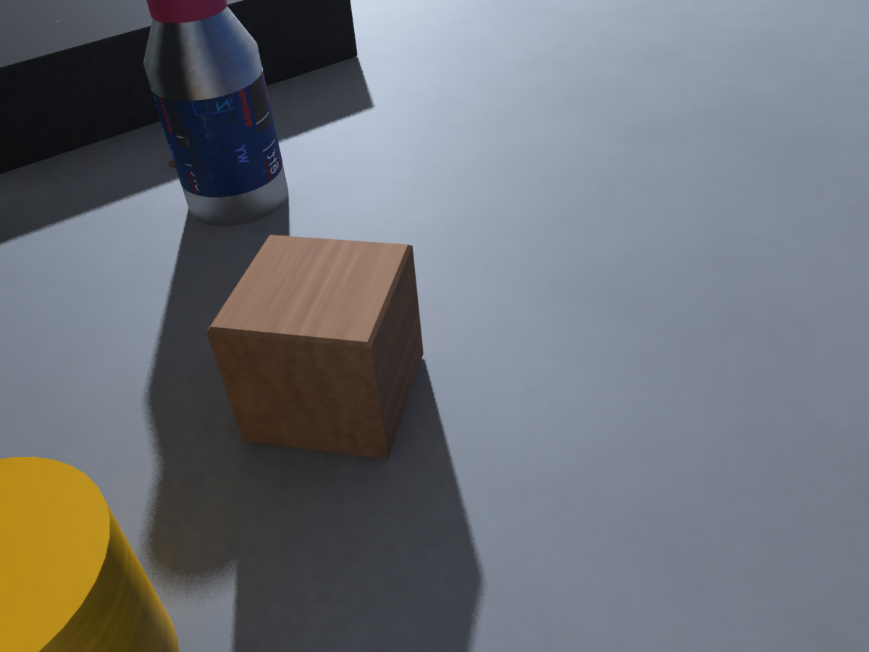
Depth to the block at (x=321, y=344), please. Use a full sentence.
Along the camera's viewing axis, the block at (x=321, y=344) is 22 cm out.
Estimate the distance between the camera and the spot at (x=247, y=348). Use a full sentence.
The picture puts the spot at (x=247, y=348) at a depth of 22 cm.
Of the spot at (x=794, y=240) and the spot at (x=2, y=185), which lies nearer to the camera? Use a full sentence.
Between the spot at (x=794, y=240) and the spot at (x=2, y=185), the one closer to the camera is the spot at (x=794, y=240).
Camera distance of the spot at (x=121, y=522)? Use a full sentence.
From the viewpoint of this photo, the spot at (x=121, y=522) is 23 cm away.
Roughly how much farther back than the spot at (x=386, y=430) is the spot at (x=130, y=11)? Use a full sentence.
Along the optical axis, the spot at (x=130, y=11) lies beyond the spot at (x=386, y=430) by 19 cm.
In three-dimensional space, how far apart are the spot at (x=130, y=11) and the block at (x=321, y=344)? Use a full sentence.
Between the spot at (x=130, y=11) and the block at (x=321, y=344), the distance is 31 cm.
Does the gap between the lens and the spot at (x=274, y=434) exceed 20 cm?
Yes.
What is the Euclidean distance between the spot at (x=2, y=185) and the spot at (x=121, y=522)? Use a full sentence.
Between the spot at (x=2, y=185) and the spot at (x=121, y=522), the distance is 24 cm.
